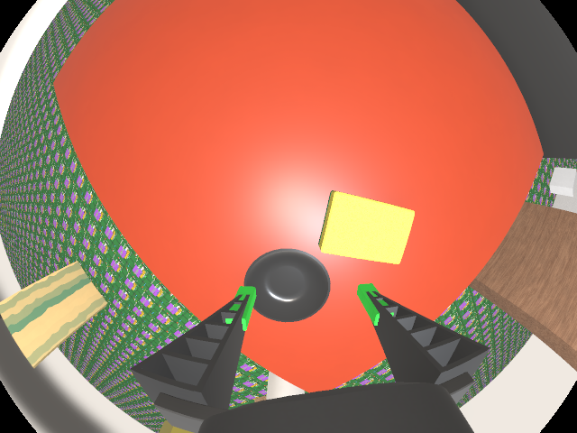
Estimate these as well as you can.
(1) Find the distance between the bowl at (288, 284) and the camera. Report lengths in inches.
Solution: approximately 10.4 inches
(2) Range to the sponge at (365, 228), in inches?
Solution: approximately 9.0 inches
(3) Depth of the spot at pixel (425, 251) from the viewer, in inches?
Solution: approximately 10.3 inches
